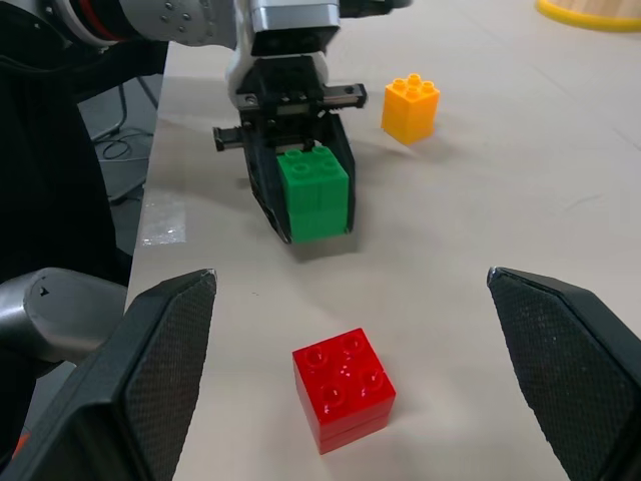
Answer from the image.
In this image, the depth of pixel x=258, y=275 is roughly 21.6 centimetres.
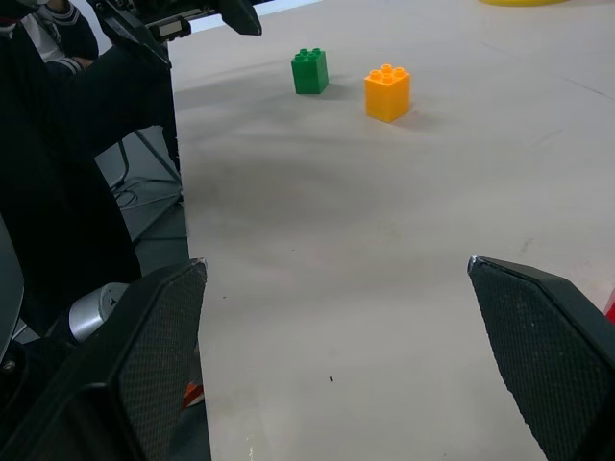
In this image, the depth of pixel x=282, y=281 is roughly 22.9 centimetres.
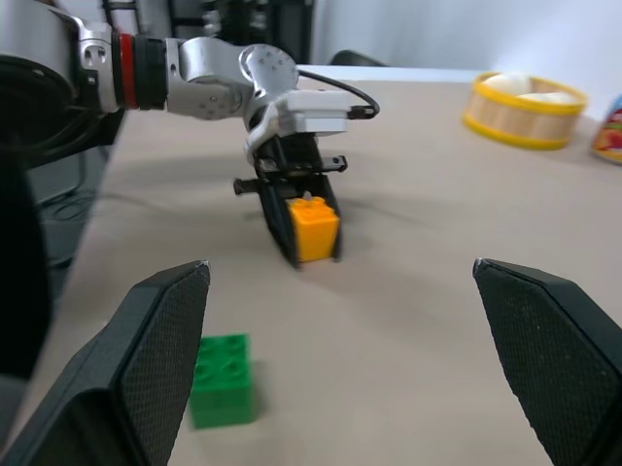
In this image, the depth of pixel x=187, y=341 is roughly 8.3 centimetres.
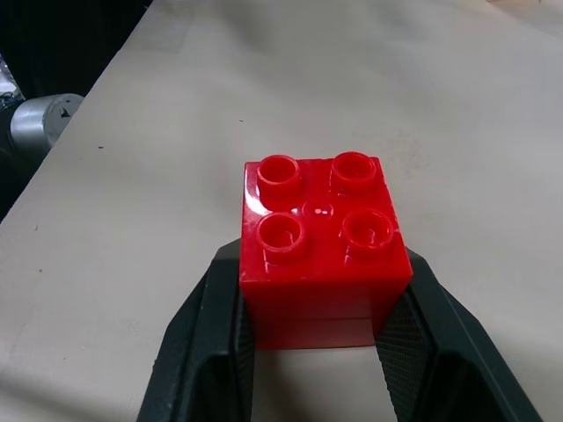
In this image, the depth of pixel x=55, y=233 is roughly 10.2 centimetres.
